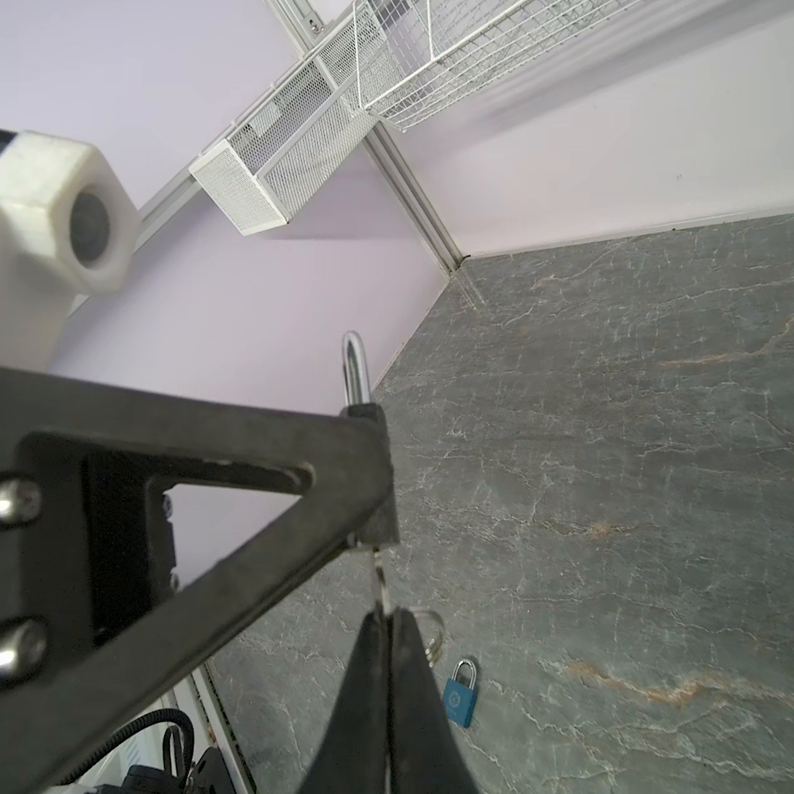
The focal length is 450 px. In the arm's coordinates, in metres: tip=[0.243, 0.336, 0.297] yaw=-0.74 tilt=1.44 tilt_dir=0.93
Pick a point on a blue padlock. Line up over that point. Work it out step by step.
Blue padlock: pixel (460, 693)
Going straight down, the gripper lands at: (380, 637)
Offset right in the picture ≈ -0.128 m, ignoring height (the point only appears right of the landing spot because of the viewpoint)
Offset up in the picture ≈ 0.101 m, ignoring height (the point only appears below the landing spot because of the viewpoint)
Picture right, in the arm's axes = (cos(yaw), sin(yaw)) = (cos(-0.74), sin(-0.74)) = (0.738, -0.674)
Picture up, in the arm's axes = (-sin(yaw), cos(yaw)) = (0.674, 0.738)
Move = offset right × picture right + offset up × picture up = -0.128 × (0.738, -0.674) + 0.101 × (0.674, 0.738) = (-0.026, 0.161) m
New position = tip + move = (0.243, 0.336) + (-0.026, 0.161) = (0.217, 0.497) m
Distance to move = √((-0.026)² + 0.161²) = 0.163 m
Lined up to begin with (within 0.02 m)? 0.163 ≥ 0.02, so no
